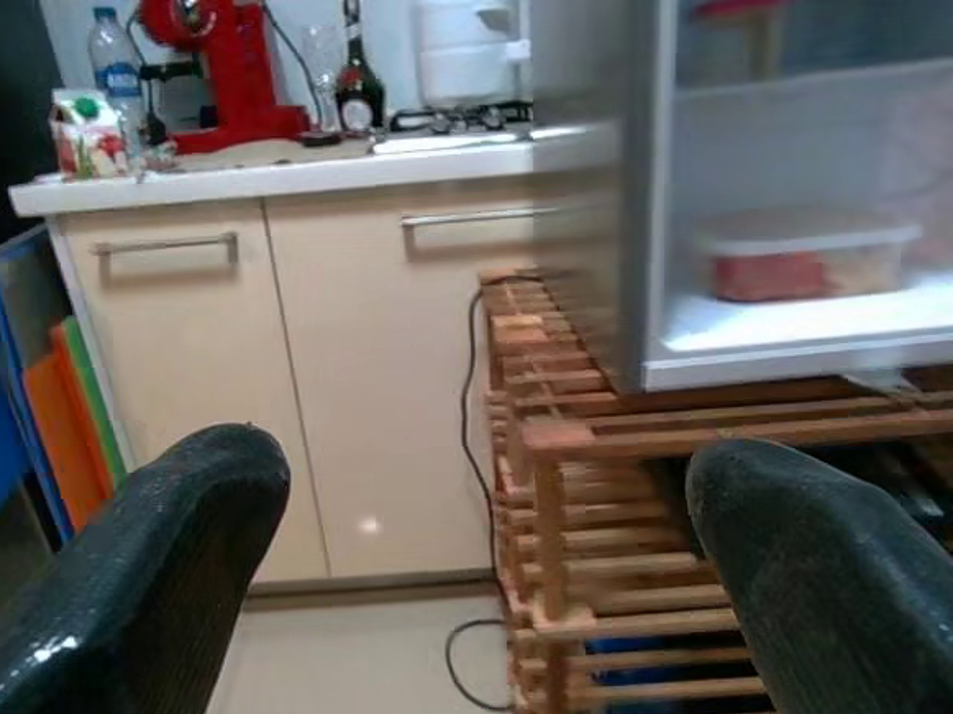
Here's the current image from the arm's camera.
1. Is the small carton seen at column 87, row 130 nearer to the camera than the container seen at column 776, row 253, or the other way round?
Closer: the container
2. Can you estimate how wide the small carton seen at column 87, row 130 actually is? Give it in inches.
It's about 3.4 in across.
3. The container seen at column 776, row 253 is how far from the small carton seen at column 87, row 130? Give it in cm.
It comes to 85.7 cm.
